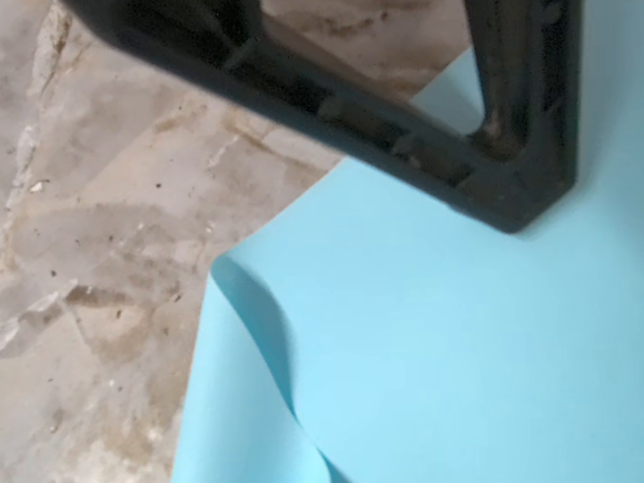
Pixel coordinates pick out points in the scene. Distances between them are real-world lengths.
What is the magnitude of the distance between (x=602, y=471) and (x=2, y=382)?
120 mm

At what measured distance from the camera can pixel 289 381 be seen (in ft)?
0.364

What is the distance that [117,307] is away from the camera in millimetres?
128

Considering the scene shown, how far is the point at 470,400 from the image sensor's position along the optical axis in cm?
10.1

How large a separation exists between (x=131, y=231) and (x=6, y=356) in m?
0.038

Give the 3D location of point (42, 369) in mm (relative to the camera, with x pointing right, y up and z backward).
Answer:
(-62, -27, -127)

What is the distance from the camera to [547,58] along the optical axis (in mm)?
92

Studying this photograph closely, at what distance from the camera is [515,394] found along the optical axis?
0.099 meters

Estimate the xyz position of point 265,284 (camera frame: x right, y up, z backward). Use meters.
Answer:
(-0.012, -0.009, -0.120)

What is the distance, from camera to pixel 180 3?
6.4 cm

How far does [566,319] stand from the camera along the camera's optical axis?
0.102m

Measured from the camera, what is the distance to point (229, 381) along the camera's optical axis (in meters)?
0.112

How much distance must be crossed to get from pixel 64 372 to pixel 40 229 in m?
0.036

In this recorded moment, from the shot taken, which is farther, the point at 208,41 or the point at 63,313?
the point at 63,313

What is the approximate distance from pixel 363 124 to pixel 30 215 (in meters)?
0.098

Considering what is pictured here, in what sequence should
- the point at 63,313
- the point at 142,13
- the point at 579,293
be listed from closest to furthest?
the point at 142,13 → the point at 579,293 → the point at 63,313

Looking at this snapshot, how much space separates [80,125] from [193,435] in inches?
3.30

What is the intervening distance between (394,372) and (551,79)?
0.167ft

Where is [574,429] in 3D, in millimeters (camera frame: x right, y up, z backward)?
(40, -28, -95)

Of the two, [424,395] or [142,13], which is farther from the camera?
[424,395]

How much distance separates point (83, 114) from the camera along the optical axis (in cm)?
15.4

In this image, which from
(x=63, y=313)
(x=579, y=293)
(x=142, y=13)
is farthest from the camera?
(x=63, y=313)

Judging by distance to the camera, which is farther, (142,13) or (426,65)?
(426,65)
